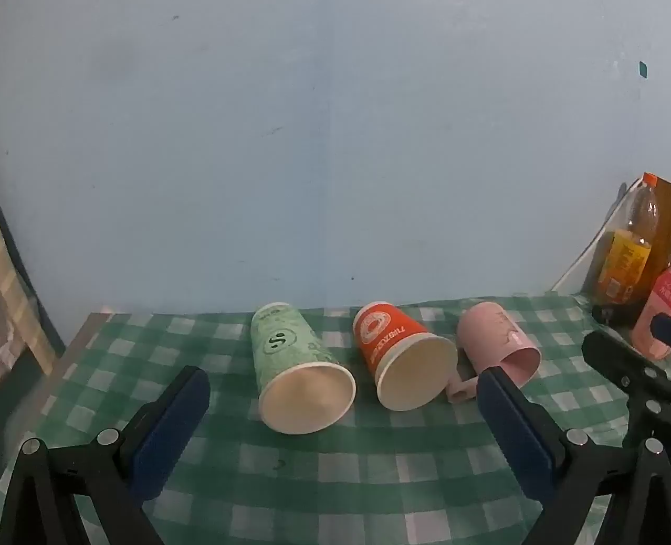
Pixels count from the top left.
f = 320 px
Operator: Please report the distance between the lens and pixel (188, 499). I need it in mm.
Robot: Roughly 198 mm.
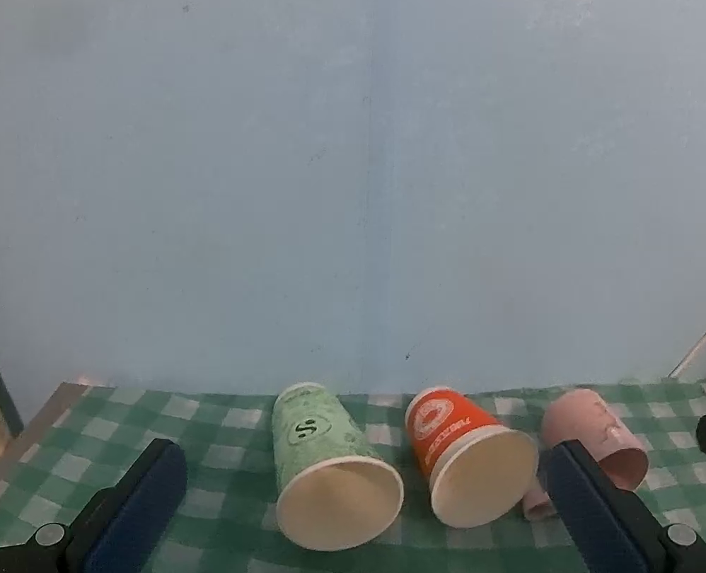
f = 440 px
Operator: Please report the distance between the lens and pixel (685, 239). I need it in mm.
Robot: Roughly 396 mm.
